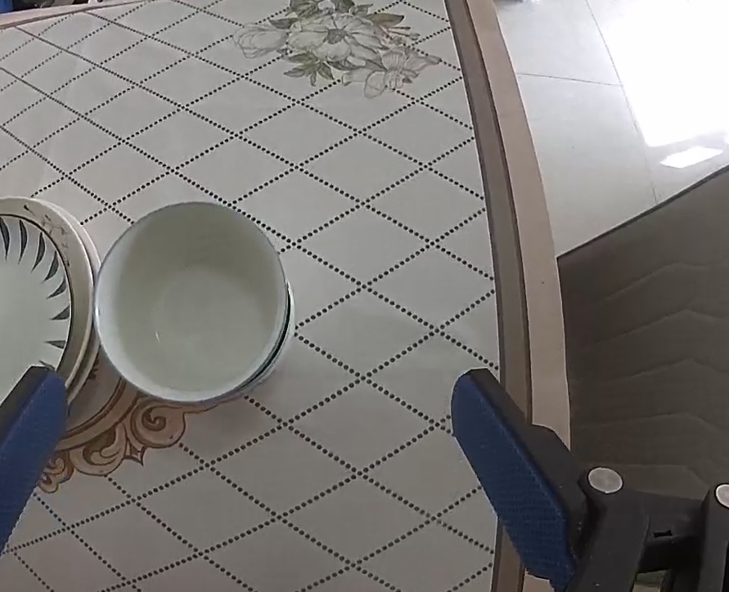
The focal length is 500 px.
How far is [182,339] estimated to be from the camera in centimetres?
32.2

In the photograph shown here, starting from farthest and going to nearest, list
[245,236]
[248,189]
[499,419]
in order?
[248,189] → [245,236] → [499,419]

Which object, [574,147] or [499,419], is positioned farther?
[574,147]

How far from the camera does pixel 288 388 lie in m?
0.35

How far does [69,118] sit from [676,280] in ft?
2.12

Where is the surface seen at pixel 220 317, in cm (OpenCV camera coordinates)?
(-9.6, 1.6, 33.2)

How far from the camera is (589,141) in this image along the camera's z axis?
1.28m

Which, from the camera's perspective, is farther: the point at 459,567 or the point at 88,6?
the point at 88,6

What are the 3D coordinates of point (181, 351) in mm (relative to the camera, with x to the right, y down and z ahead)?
(-120, 39, 319)

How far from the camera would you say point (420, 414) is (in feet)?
1.16

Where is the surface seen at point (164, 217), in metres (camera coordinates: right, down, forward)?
(-0.119, -0.046, 0.283)

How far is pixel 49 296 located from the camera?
337 millimetres

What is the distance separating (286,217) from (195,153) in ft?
0.34

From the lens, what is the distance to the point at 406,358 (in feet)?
1.20

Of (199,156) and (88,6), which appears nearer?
(199,156)

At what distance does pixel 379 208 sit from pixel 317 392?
150mm

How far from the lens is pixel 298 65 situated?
0.44 meters

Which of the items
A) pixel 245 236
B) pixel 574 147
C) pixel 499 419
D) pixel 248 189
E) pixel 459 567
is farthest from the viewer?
pixel 574 147

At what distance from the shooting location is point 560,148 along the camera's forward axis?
4.155ft

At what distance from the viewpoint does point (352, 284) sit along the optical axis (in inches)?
14.93

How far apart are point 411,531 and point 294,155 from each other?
0.31 meters

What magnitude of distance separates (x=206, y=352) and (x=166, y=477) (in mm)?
103

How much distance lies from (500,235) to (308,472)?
0.23m
